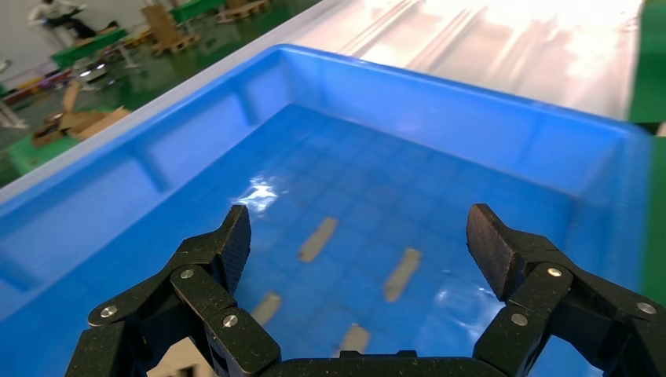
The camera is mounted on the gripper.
Which of the spot at pixel 397,225 and the spot at pixel 502,351 is at the front, depth-wise? Reply in plain English.
Between the spot at pixel 502,351 and the spot at pixel 397,225, the nearer to the camera turns out to be the spot at pixel 502,351.
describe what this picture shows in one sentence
A black two-fingered gripper is over a blue plastic tray with a few small greyish-tan strips in it, with a green-floored workspace in the background.
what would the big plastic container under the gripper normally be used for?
Holding or carrying items
Let me know how far beyond the spot at pixel 607,271 the spot at pixel 377,208 sits along the viewing direction. A rough figure will do. Reply in plain English.
With the spot at pixel 607,271 set to zero depth, the spot at pixel 377,208 sits at 4 inches.
What distance is the tray at 471,117 from the camera at? A rough figure will do. Reply in plain English.
Measured from the camera, the tray at 471,117 is 12 inches away.
What's the camera's distance to the spot at pixel 426,23? A rough figure will do. Reply in plain English.
Seen from the camera, the spot at pixel 426,23 lies at a depth of 22 inches.
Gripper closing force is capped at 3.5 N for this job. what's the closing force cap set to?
3.5 N
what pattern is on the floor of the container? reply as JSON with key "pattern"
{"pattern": "grid of squares"}
